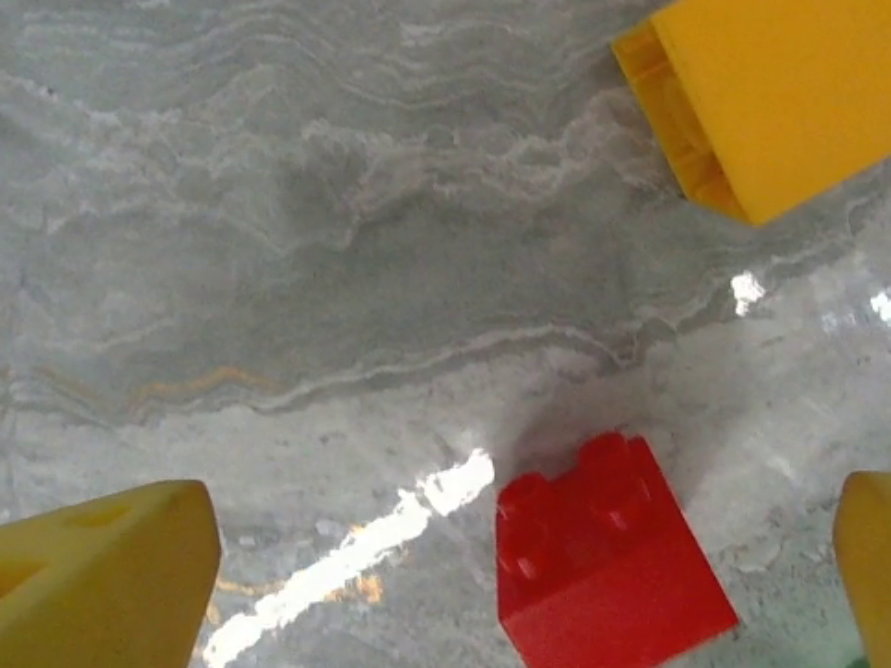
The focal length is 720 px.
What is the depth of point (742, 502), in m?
0.138
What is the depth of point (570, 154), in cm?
12.6
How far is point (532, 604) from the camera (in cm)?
10.5
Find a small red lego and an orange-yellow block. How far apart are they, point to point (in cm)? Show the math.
Small red lego: at (611, 589), depth ≈ 10.6 cm
Orange-yellow block: at (840, 47), depth ≈ 9.3 cm
Difference in the image plane ≈ 8.2 cm
Depth difference = 10.6 - 9.3 = 1.3 cm
Straight-line distance = √(difference in the image plane² + depth difference²) = √(8.2² + 1.3²) = 8.3 cm
